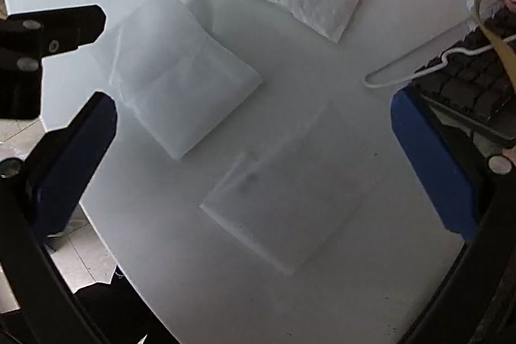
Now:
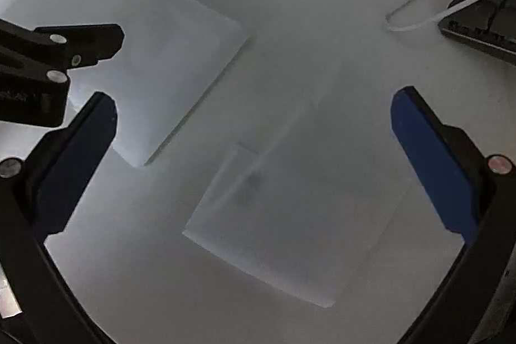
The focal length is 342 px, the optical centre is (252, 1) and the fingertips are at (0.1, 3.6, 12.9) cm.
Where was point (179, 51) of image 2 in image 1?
[212, 86]
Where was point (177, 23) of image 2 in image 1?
[212, 65]
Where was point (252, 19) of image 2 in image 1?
[267, 69]
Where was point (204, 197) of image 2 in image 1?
[218, 184]
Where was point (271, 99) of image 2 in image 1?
[272, 125]
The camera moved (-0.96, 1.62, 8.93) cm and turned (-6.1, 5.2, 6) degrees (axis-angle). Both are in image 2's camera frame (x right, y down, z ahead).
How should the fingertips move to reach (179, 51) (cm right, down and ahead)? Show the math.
In image 1: (212, 86)
Lens distortion: too large to triangulate
Depth by eye ≈ 20.2 cm
Right of the camera = (x − centre x) × depth / focal length = (179 − 252) × 20.2 / 342 = -4.3 cm
Down from the camera = (y − centre y) × depth / focal length = (51 − 1) × 20.2 / 342 = 3.0 cm
From the fingertips = (right, down, depth) − fingertips = (-4.3, 3.0, 20.2) − (0.1, 3.6, 12.9) = (-4.4, -0.6, 7.3) cm
Between the fingers? no
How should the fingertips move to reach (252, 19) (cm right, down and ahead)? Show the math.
In image 1: (267, 69)
Lens distortion: too large to triangulate
Depth by eye ≈ 21.7 cm
Right of the camera = (x − centre x) × depth / focal length = (252 − 252) × 21.7 / 342 = 0.0 cm
Down from the camera = (y − centre y) × depth / focal length = (19 − 1) × 21.7 / 342 = 1.1 cm
From the fingertips = (right, down, depth) − fingertips = (0.0, 1.1, 21.7) − (0.1, 3.6, 12.9) = (-0.1, -2.5, 8.8) cm
Between the fingers? no
